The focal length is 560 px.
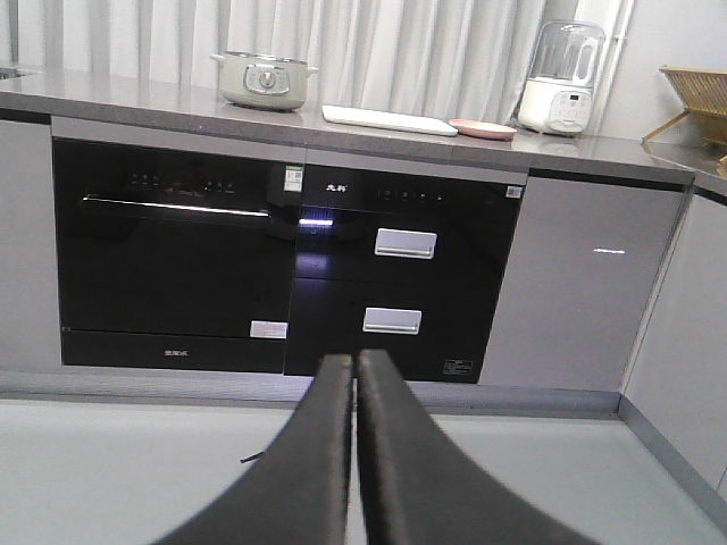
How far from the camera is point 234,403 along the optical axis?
1.62m

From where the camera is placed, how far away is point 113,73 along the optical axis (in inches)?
72.86

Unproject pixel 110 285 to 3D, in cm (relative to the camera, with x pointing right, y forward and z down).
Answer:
(-61.5, 144.6, 9.4)

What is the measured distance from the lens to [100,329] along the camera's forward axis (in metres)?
1.49

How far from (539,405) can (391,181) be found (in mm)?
887

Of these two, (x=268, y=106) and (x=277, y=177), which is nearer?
(x=277, y=177)

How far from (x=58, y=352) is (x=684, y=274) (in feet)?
5.56

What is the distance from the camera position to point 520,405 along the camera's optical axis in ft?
5.78

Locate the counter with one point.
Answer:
(115, 95)

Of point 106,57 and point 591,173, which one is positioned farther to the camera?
point 106,57

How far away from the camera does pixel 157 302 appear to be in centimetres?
147.9

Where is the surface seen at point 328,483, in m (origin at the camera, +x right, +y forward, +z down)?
(-0.003, 0.071, 0.030)

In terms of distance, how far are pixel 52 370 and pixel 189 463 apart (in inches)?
18.70

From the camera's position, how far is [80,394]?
1559mm

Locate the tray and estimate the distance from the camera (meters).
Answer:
(389, 119), 1.643 meters

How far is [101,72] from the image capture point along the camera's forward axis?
1.86 meters

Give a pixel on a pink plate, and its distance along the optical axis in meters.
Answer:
(483, 127), 1.638 meters

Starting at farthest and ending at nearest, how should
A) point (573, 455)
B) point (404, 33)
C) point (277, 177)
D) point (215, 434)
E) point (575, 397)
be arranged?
point (404, 33), point (575, 397), point (573, 455), point (215, 434), point (277, 177)

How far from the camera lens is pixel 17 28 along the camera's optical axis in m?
1.79

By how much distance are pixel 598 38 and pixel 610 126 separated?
393 millimetres
